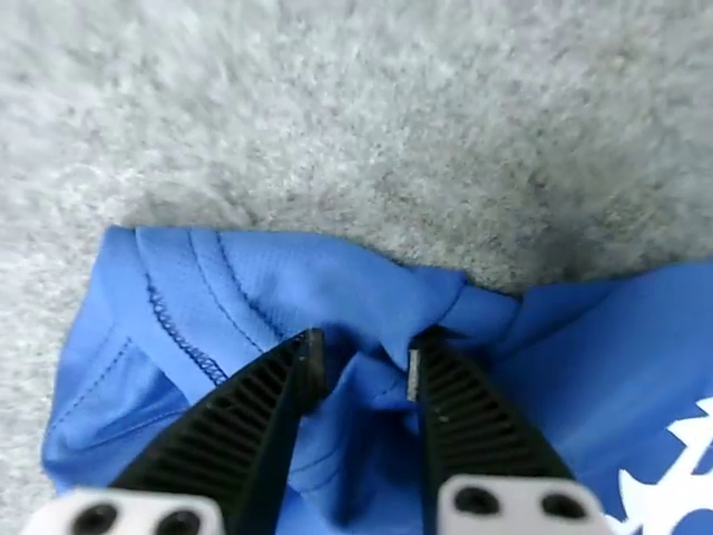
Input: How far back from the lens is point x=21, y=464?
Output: 7.2 inches
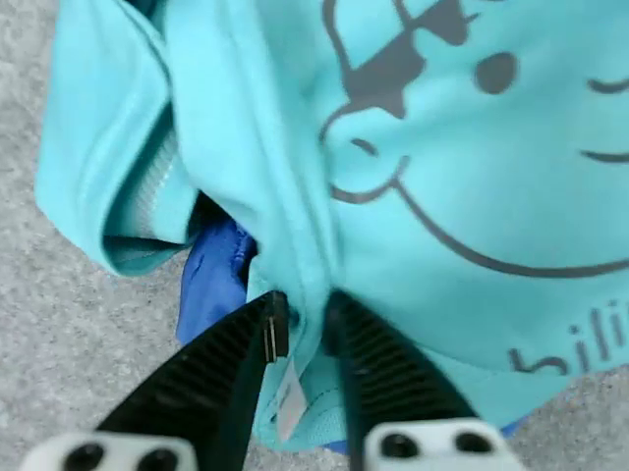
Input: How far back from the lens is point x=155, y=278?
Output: 7.1 inches
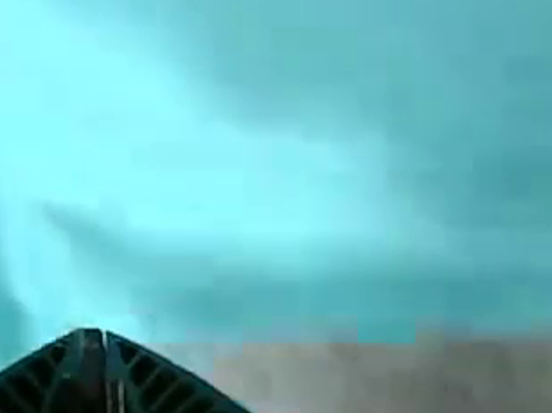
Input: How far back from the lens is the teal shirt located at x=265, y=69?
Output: 6.7 inches
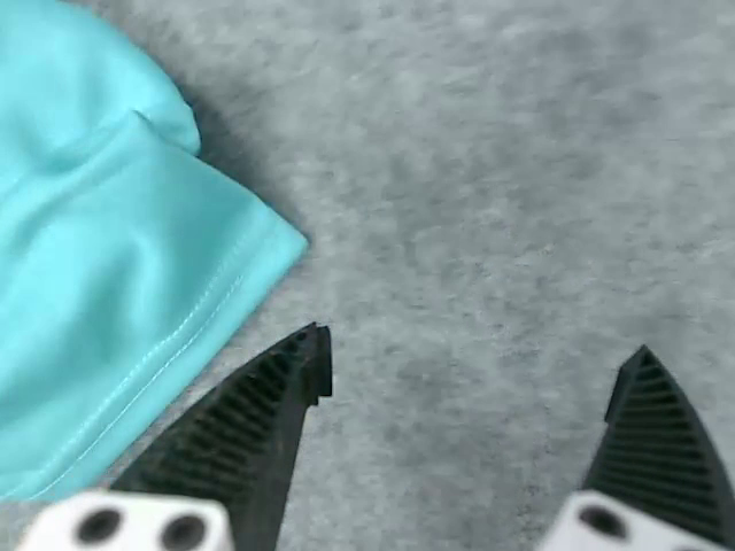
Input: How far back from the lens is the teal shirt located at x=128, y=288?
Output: 5.9 inches
